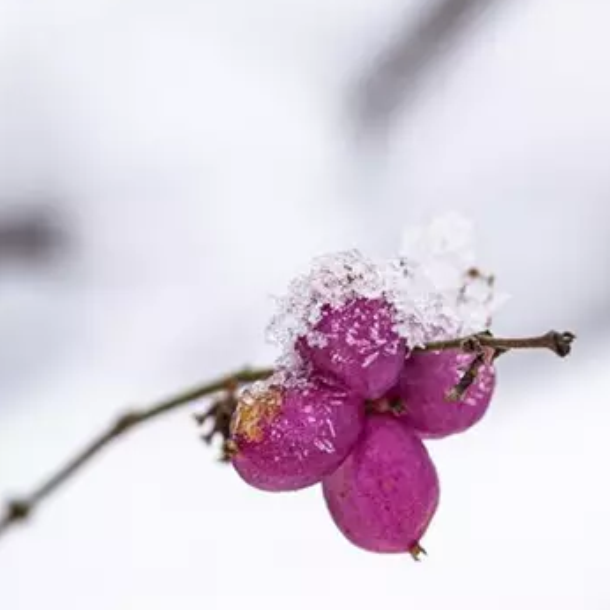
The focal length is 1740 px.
Prompt: the depth at the berry cluster at (360, 413)? Round it. Spell it out.
Response: eleven centimetres

Prompt: What distance separates the magenta fruit at (385, 489) from the camera? Round it. Spell it out.
Response: eleven centimetres

Prompt: Tell me the distance from the viewpoint to the point at (386, 466). Round it. Spell it out.
Response: eleven centimetres

Prompt: What's the camera depth reading for the point at (445, 291)? Round it. Spell it out.
Response: eleven centimetres

